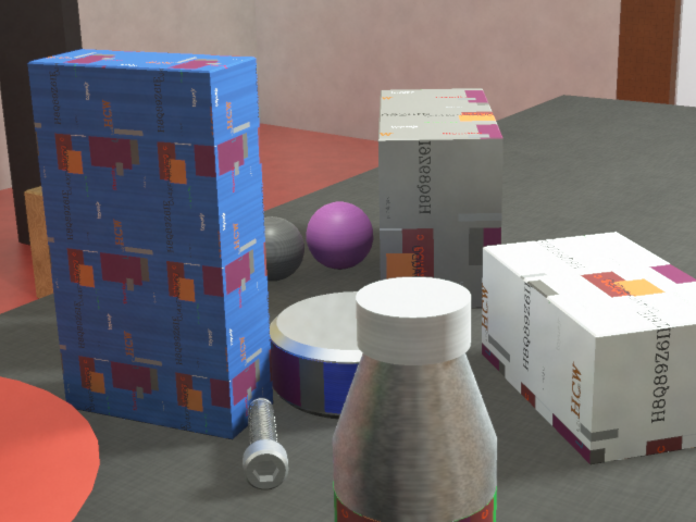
Input: what is distance of the bolt seen at 263,448 to the camera
Answer in centimeters. Just the number.
Output: 47.2
Input: If I drew a straight line from the point at 248,94 to the ball seen at 339,235, how long would it be in centimeters? Just the number.
Output: 22.6
Input: How much distance separates the camera from the ball seen at 339,235 in centimeters? Just the number.
Output: 71.3
